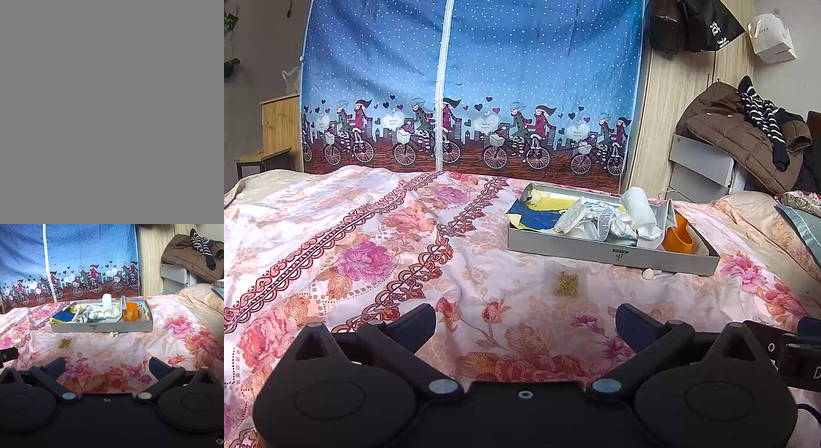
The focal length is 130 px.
- Is distance camera to the shallow grey box near x=102, y=327 smaller than 20 cm? (yes/no)
- no
- How far is the shallow grey box near x=102, y=327 from point x=115, y=251?
- ~92.9 cm
- Please report the distance between the lens and point x=115, y=251.
- ~96.9 cm
- Guess how far point x=130, y=363 is from the lens.
- ~27.2 cm
- What's the distance to point x=88, y=344 from the camera position?
- ~34.0 cm
- From where this photo was taken, how far away is point x=124, y=331?
- ~38.5 cm
- Which has the larger depth value, point x=131, y=356 or point x=66, y=279?
- point x=66, y=279
